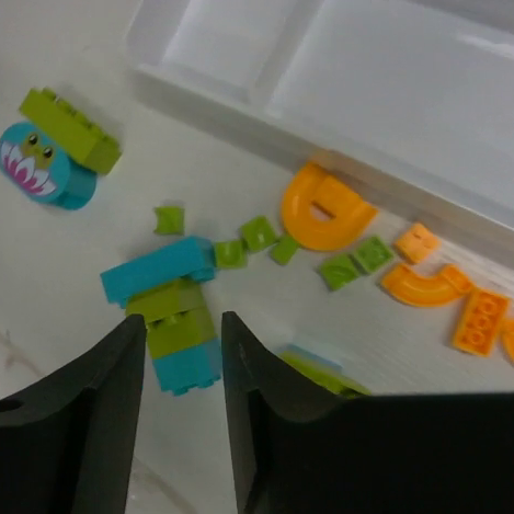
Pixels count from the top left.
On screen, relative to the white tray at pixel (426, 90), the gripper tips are lower.
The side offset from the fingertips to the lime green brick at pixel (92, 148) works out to 5.8 centimeters to the left.
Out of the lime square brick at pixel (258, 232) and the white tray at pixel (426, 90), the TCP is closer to the lime square brick.
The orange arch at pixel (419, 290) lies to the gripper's right.
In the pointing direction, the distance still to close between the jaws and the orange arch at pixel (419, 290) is 5.2 centimeters.
